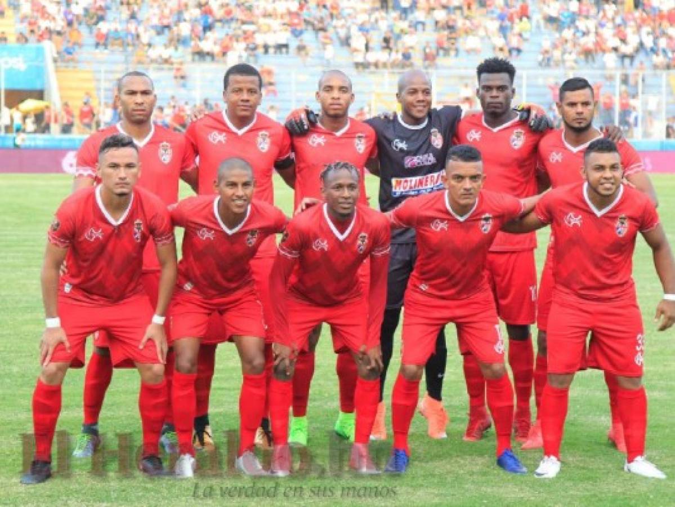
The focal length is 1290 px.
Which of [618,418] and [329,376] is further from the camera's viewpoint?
[329,376]

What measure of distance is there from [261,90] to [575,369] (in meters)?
2.75

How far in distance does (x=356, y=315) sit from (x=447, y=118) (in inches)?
64.4

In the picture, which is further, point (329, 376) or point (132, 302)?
point (329, 376)

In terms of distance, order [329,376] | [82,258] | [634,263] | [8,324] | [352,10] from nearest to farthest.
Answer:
1. [82,258]
2. [329,376]
3. [8,324]
4. [634,263]
5. [352,10]

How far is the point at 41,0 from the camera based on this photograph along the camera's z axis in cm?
4162

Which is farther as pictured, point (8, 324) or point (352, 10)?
point (352, 10)

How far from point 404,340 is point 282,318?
75 cm

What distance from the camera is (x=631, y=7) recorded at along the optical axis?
46219 mm

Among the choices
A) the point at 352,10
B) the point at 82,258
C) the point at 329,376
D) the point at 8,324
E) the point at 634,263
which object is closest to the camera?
the point at 82,258

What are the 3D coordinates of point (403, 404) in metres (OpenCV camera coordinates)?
(0.39, 0.90, 7.72)

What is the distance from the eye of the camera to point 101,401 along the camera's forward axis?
8148 mm

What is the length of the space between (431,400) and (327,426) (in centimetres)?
73

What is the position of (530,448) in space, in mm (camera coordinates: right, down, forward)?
(1235, 1251, 8281)

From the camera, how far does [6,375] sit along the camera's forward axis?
10234mm

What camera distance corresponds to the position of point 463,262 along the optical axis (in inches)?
306

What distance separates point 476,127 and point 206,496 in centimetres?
322

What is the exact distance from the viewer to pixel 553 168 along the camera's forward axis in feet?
27.3

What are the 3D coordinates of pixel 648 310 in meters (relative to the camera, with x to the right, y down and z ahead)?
(3.27, 0.59, 13.54)

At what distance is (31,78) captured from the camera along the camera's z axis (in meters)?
38.0

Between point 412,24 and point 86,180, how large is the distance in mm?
36859

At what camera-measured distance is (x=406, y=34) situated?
141ft

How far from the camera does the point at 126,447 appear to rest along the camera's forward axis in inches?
314
